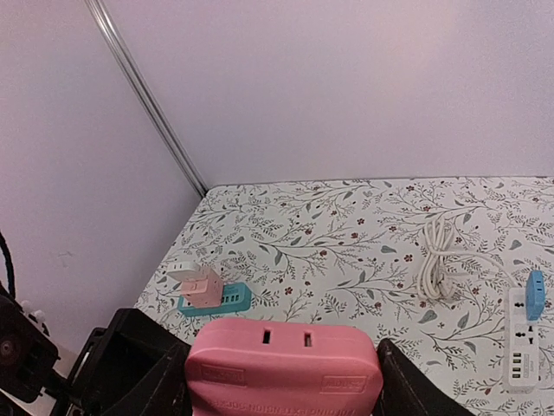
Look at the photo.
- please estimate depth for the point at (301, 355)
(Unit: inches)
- 3 inches.
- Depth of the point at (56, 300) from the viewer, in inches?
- 21 inches.
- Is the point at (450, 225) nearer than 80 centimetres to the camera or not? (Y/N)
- Y.
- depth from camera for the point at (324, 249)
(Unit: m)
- 0.60 metres.
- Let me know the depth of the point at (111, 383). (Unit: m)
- 0.14 metres.
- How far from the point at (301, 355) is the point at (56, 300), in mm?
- 701 millimetres.
